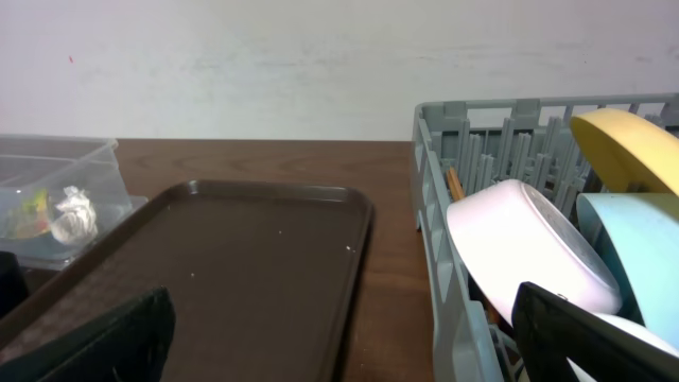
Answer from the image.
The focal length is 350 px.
[request] Kindly provide the distance between the surface at <178, 281> and the surface at <32, 35>. Answer in cm. Use a full sentence.
[reply] As the crow flies, the surface at <178, 281> to the surface at <32, 35> is 65.0 cm.
[request] Work out how much farther the surface at <213, 139> lies from the camera than the surface at <178, 281> does. Answer in cm. Use a full sentence.
[reply] Along the optical axis, the surface at <213, 139> is offset behind the surface at <178, 281> by 33.9 cm.
[request] is the surface at <125, 255> more distant from the lens than the surface at <118, 46>
Answer yes or no.
[reply] No
[request] Tell me the distance between the camera and the surface at <32, 35>. Answer in cm. Use a full sentence.
[reply] The range from the camera to the surface at <32, 35> is 65.2 cm.
